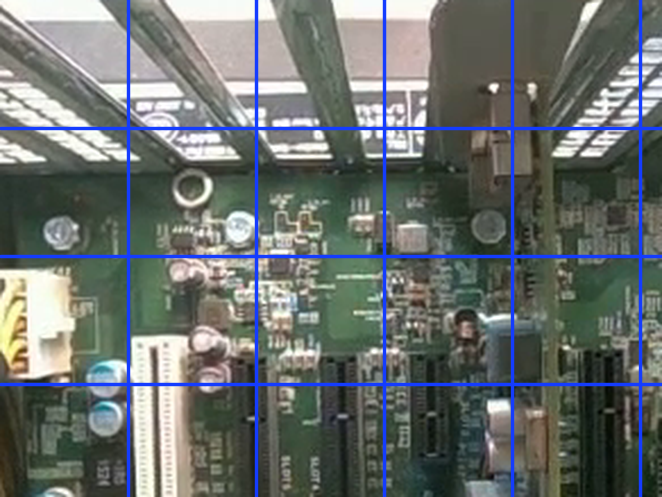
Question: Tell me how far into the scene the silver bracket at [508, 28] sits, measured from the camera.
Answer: The camera is 4.7 inches from the silver bracket at [508, 28].

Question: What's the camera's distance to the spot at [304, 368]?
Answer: Around 8.4 inches.

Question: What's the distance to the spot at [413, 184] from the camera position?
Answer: It's roughly 8.5 inches from the lens.

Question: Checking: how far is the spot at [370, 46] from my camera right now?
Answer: 8.8 inches from the camera.

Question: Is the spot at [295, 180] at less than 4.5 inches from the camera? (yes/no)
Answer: No

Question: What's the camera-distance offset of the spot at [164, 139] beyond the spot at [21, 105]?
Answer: About 1.2 inches.

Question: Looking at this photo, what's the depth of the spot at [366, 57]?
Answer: About 8.8 inches from the camera.

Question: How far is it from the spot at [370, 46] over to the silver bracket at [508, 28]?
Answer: Estimated: 4.2 inches.

